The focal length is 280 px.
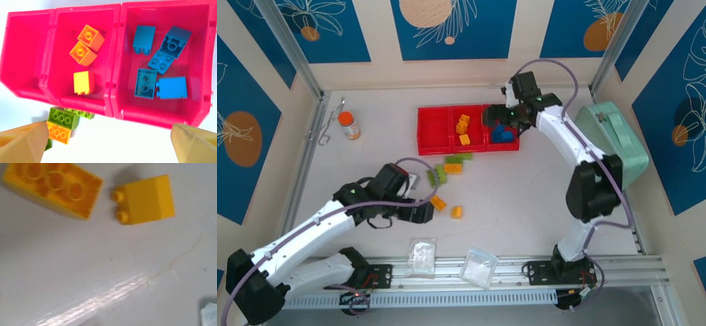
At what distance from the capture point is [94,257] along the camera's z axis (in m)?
0.222

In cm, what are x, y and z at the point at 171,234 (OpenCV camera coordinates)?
(5.5, -0.9, 25.6)

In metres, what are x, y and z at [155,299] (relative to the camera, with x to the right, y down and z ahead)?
(0.041, 0.049, 0.251)

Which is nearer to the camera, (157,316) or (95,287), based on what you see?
(95,287)

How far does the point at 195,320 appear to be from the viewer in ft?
0.898

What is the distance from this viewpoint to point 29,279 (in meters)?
0.198

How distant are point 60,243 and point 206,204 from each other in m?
0.146

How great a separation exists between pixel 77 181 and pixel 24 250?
0.062 meters

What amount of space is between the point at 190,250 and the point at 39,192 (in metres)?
0.154

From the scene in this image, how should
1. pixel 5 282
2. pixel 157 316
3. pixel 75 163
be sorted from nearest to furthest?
1. pixel 5 282
2. pixel 75 163
3. pixel 157 316

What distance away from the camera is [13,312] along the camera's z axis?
0.632 feet

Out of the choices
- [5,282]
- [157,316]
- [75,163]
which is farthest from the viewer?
[157,316]

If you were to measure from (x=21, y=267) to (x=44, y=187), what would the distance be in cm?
6.0

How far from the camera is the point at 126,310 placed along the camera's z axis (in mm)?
238

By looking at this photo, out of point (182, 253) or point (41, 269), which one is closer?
point (41, 269)

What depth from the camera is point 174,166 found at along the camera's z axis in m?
0.255

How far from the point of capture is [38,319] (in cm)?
20.1

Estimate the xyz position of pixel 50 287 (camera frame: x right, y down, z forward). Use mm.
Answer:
(-45, 33, 205)

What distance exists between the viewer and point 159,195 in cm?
20.8

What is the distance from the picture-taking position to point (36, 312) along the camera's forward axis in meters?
0.201

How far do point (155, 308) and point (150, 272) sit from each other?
34 mm

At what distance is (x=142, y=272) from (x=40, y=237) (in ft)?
0.310

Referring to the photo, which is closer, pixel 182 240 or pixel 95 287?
pixel 95 287
